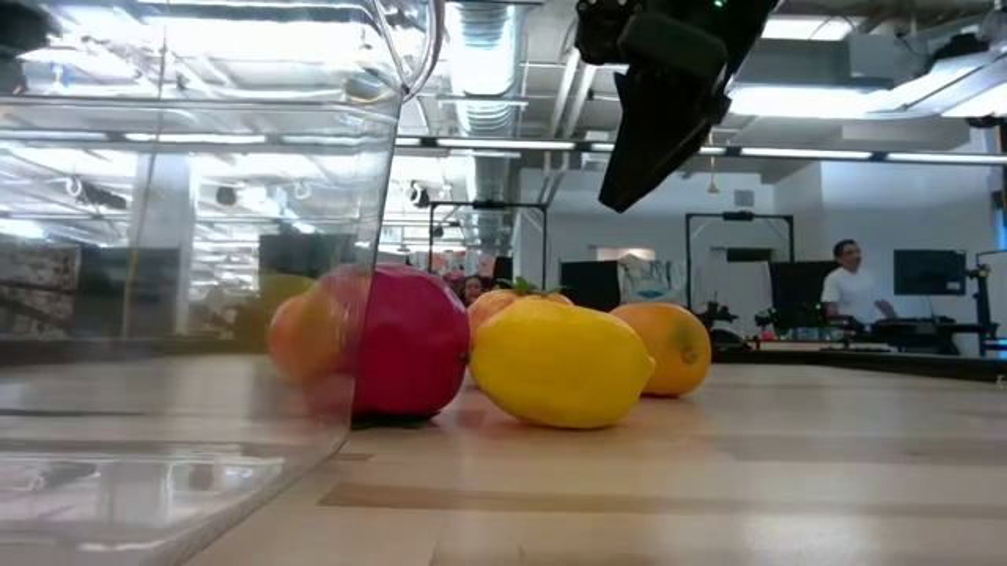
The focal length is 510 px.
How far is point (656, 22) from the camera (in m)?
0.263
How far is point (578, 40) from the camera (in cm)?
34.5
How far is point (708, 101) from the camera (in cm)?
27.8
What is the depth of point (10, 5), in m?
0.230
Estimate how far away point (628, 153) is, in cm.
32.1
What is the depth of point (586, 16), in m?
0.337
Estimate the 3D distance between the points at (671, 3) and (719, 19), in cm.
3.2
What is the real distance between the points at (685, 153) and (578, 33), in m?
0.117
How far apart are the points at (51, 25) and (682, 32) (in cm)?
29.4
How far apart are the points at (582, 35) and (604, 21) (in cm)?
2.0
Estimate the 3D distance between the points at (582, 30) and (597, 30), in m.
0.010
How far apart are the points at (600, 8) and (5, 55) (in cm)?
30.4
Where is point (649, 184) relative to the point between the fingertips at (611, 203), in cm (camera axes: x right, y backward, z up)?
3.3, -2.0, 1.7
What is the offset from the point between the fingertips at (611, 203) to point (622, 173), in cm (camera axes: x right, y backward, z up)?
-0.2, 4.1, 1.3
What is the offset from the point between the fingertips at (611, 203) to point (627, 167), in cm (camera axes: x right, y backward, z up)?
0.1, 4.4, 1.6
